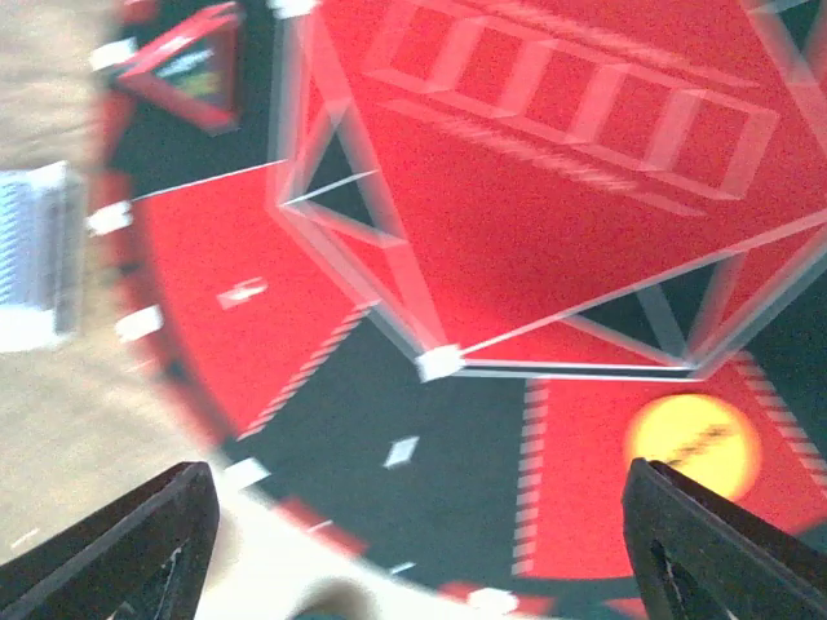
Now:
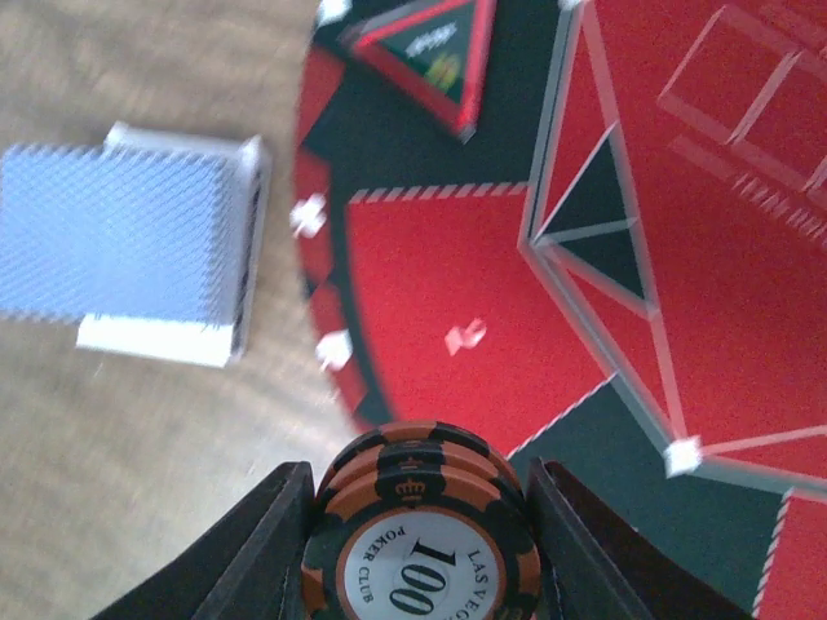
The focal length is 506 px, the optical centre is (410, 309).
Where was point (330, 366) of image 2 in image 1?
[144, 335]
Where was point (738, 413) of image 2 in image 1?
[481, 316]
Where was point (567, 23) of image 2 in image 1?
[296, 29]
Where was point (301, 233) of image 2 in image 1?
[113, 232]
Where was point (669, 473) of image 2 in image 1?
[424, 378]
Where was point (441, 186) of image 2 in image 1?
[212, 175]
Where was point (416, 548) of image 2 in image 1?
moved
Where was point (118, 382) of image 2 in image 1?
out of view
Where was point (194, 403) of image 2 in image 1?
[40, 386]
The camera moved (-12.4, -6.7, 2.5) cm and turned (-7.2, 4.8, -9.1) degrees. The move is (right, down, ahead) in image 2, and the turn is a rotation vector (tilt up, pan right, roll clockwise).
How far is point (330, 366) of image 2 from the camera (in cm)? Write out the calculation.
Match in image 1: (144, 335)
Lens distortion: small
Without the rotation = (144, 335) rotated by (7.2, -4.8, 9.1) degrees = (90, 223)
Disparity in x = 90 - 330 = -240 px
Pixels from centre = 90 - 410 = -320 px
Depth = (focal length * move right - pixels from centre * move ahead) / disparity = (506 * (-12.4) - (-320) * 2.5) / (-240) = (-6274.4 - (-800)) / (-240) = -5474.4 / (-240) = 22.8 cm
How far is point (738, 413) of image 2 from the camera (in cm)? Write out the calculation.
Match in image 1: (481, 316)
Lens distortion: small
Without the rotation = (481, 316) rotated by (7.2, -4.8, 9.1) degrees = (442, 260)
Disparity in x = 442 - 738 = -296 px
Pixels from centre = 442 - 410 = 32 px
Depth = (focal length * move right - pixels from centre * move ahead) / disparity = (506 * (-12.4) - 32 * 2.5) / (-296) = (-6274.4 - 80) / (-296) = -6354.4 / (-296) = 21.5 cm
